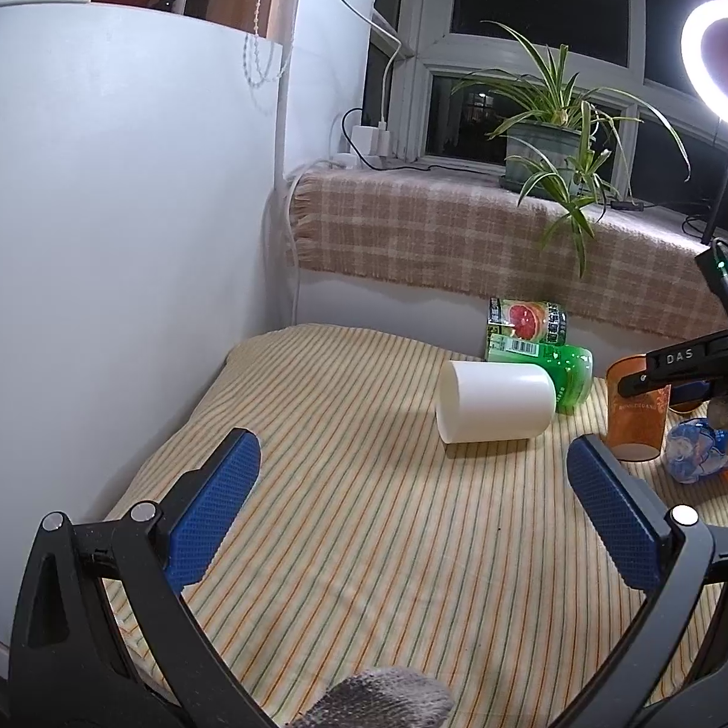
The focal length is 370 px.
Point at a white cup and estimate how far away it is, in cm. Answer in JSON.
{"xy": [484, 401], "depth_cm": 29.2}
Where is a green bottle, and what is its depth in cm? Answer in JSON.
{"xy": [567, 365], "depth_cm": 35.6}
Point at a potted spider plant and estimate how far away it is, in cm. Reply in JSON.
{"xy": [547, 125], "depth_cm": 45.4}
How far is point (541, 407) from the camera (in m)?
0.303
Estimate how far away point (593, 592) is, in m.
0.191
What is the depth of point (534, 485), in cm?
28.5
